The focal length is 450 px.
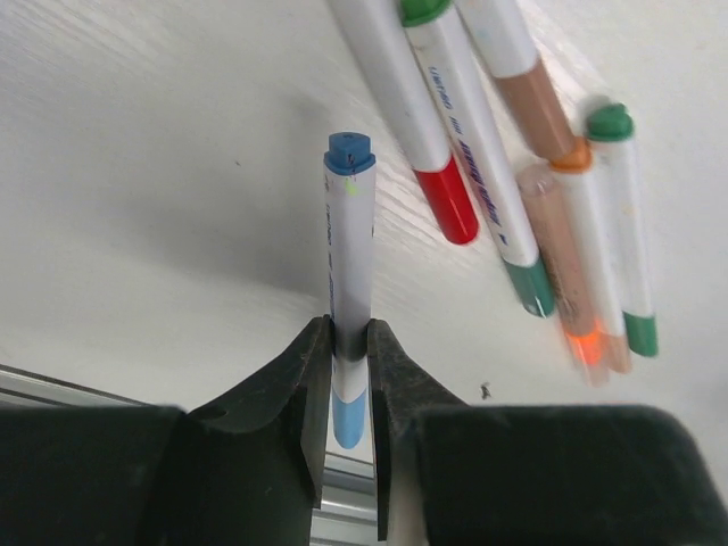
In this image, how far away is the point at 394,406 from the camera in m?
0.075

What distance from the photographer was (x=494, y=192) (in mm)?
137

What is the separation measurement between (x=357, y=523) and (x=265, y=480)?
25.0cm

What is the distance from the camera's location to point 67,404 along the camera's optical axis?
174 millimetres

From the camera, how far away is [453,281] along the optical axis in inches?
6.52

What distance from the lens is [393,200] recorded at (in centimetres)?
14.1

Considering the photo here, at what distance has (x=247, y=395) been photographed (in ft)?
0.274

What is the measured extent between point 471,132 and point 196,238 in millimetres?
88

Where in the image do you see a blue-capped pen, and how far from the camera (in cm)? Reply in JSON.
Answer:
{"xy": [350, 251], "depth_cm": 11.9}

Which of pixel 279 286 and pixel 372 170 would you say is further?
pixel 279 286

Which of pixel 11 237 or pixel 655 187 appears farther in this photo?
pixel 655 187

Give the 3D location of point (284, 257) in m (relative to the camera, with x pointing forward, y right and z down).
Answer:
(0.148, -0.027, -0.007)

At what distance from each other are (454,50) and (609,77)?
0.052 m

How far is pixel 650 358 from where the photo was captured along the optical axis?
21.5cm

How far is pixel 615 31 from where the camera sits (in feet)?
0.396

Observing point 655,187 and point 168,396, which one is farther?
point 168,396

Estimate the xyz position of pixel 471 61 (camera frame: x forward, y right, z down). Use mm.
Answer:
(116, 27, -57)
